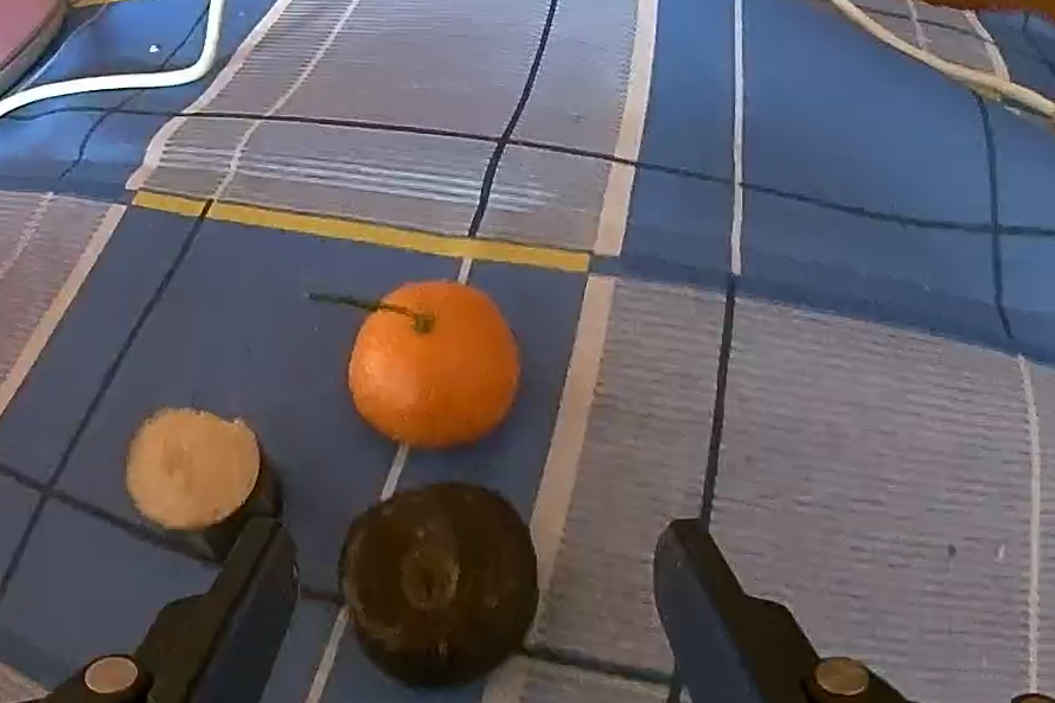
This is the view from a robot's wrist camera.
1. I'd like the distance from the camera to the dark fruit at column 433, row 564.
0.139 m
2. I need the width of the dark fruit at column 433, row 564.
0.038 m
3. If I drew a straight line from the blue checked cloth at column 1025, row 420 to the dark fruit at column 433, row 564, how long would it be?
0.164 m
